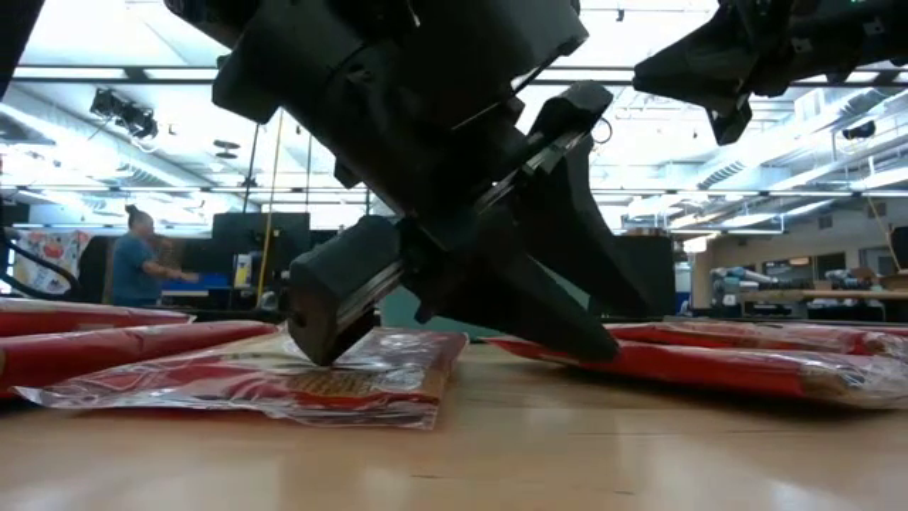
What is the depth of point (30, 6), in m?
0.351
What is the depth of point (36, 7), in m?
0.354
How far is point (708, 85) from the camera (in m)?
0.352
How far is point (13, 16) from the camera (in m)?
0.347
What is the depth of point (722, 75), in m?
0.326
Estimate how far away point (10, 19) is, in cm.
34.7
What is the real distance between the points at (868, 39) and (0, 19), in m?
0.607
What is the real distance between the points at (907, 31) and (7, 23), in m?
0.633
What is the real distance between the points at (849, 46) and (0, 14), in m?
0.601
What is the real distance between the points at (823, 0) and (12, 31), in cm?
55.2
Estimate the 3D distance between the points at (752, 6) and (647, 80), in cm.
7.7
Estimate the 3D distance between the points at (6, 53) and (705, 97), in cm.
53.6
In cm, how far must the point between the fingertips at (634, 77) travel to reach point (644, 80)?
1.0
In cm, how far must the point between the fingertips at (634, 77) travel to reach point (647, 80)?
1.1
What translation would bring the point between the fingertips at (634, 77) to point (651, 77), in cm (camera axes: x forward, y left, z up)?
-1.1, -0.8, -0.4
